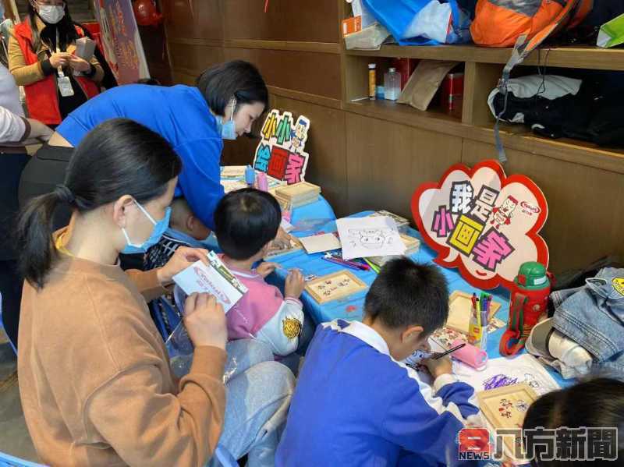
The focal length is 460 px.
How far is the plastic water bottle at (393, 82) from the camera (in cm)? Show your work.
Edges: (393, 67), (393, 101)
Real size ≈ 16.6 cm
Apparent size = 101 − 67 = 34 px
Distance = focal length × real size ÷ apparent size = 460 × 16.6 ÷ 34 = 224.6 cm
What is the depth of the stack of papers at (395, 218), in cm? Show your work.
Edges: (373, 212), (407, 229)
Real size ≈ 17.7 cm
Apparent size = √((407 − 373)² + (229 − 212)²) = 38 px
Distance = focal length × real size ÷ apparent size = 460 × 17.7 ÷ 38 = 214.3 cm
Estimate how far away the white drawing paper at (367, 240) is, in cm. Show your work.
Edges: (340, 242), (402, 239)
Real size ≈ 27.6 cm
Apparent size = √((402 − 340)² + (242 − 239)²) = 62 px
Distance = focal length × real size ÷ apparent size = 460 × 27.6 ÷ 62 = 204.8 cm
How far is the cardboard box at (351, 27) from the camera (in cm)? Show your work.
Edges: (360, 16), (343, 36)
Real size ≈ 12.0 cm
Apparent size = √((360 − 343)² + (36 − 16)²) = 26 px
Distance = focal length × real size ÷ apparent size = 460 × 12.0 ÷ 26 = 212.3 cm
